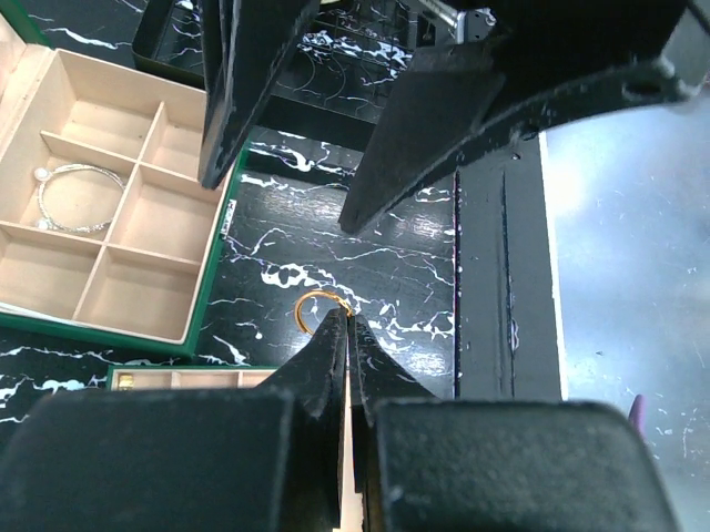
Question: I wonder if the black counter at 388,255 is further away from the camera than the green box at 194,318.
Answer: yep

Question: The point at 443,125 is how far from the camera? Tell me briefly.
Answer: 13.8 cm.

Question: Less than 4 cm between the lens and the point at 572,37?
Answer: nope

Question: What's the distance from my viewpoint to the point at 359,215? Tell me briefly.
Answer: 16.8 cm or so.

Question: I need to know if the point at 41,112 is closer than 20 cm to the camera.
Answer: nope

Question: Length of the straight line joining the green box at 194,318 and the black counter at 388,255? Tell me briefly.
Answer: Around 21.0 cm.

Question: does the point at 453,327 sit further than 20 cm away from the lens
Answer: yep

